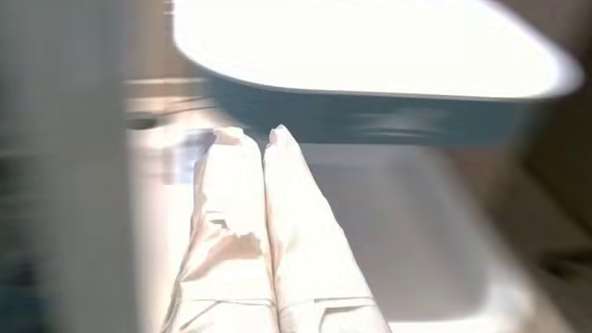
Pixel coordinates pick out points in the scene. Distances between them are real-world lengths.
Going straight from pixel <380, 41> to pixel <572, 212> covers 1.980 m.
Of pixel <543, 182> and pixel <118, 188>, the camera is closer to pixel <118, 188>.
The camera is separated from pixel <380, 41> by 0.602 m.
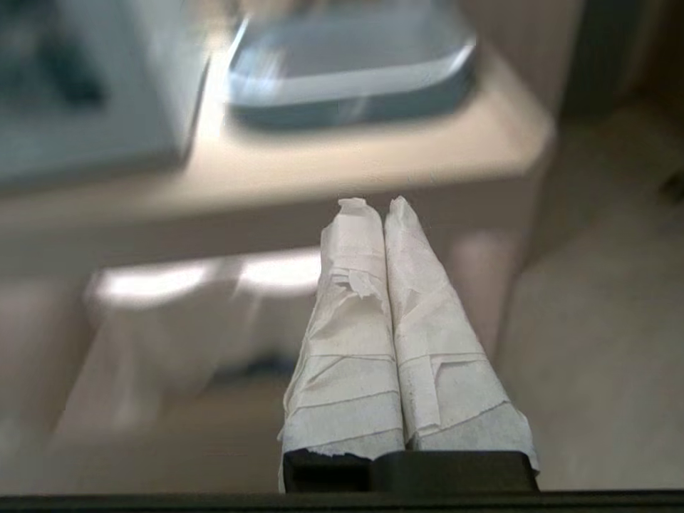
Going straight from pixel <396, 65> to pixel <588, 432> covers 1.013 m.
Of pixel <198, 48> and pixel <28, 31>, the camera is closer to pixel <28, 31>.
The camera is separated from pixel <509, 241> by 0.589 m.
